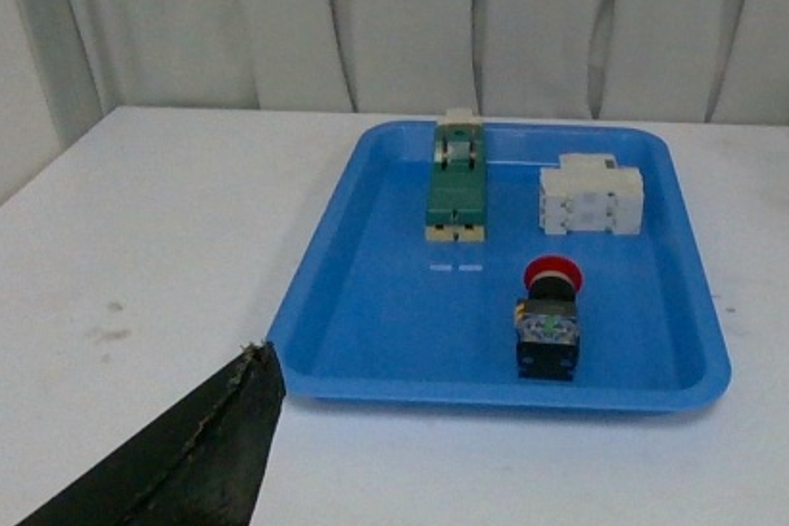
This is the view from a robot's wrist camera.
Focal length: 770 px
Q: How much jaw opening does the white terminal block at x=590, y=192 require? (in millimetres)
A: 76
